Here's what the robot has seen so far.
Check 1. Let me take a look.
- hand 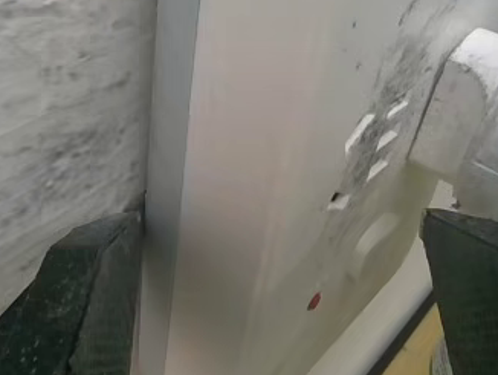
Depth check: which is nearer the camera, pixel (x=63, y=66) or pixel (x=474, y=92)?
pixel (x=63, y=66)
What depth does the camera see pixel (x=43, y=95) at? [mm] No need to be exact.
83
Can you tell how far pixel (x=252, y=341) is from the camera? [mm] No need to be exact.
100
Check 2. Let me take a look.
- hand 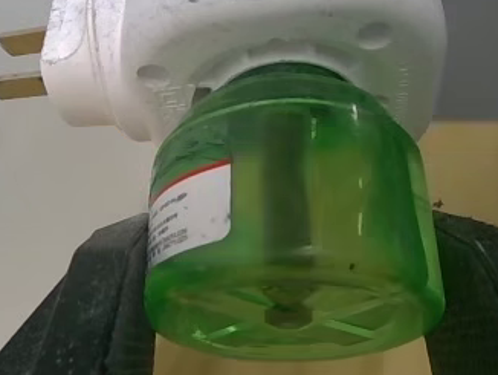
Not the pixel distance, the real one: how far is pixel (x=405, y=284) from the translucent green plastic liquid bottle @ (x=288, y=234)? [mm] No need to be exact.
16
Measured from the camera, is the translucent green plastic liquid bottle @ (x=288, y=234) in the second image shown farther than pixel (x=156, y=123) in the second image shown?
no
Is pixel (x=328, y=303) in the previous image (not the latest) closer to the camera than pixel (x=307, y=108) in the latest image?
no
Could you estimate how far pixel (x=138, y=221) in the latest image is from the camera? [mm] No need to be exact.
87
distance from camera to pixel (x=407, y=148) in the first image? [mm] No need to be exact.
118
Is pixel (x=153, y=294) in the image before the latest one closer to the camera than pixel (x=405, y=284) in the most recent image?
no
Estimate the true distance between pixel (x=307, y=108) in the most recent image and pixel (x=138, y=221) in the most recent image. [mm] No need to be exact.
30
